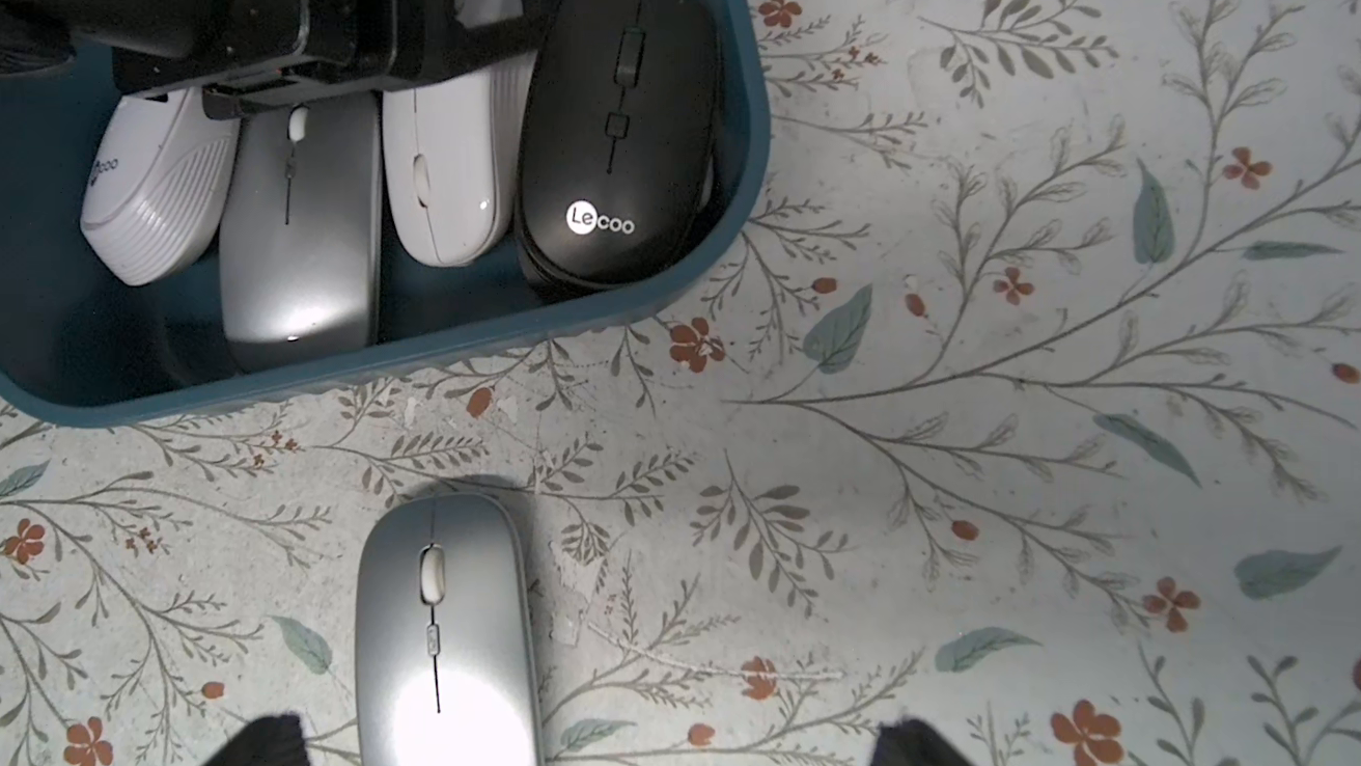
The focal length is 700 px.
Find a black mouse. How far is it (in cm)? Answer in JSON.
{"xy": [628, 70], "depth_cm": 20.5}
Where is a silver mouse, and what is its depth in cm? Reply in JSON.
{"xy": [448, 710], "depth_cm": 21.0}
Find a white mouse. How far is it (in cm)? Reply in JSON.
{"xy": [158, 182], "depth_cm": 23.0}
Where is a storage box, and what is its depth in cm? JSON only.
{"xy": [95, 351], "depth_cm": 24.1}
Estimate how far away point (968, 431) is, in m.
0.233
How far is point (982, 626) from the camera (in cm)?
22.2
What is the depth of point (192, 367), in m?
0.263
